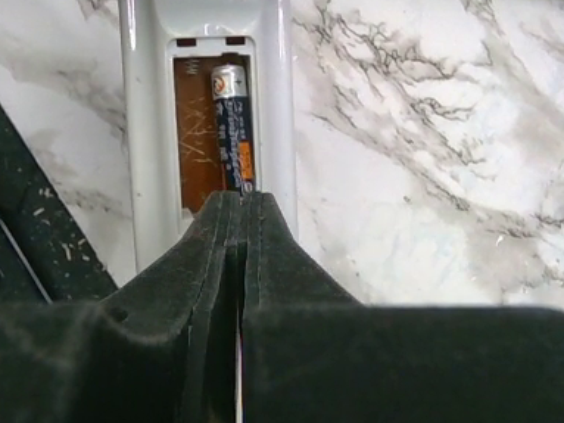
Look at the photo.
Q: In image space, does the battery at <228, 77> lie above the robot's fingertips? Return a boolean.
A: True
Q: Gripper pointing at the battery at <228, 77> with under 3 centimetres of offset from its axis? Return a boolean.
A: True
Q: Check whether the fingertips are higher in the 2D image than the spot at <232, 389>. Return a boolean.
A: True
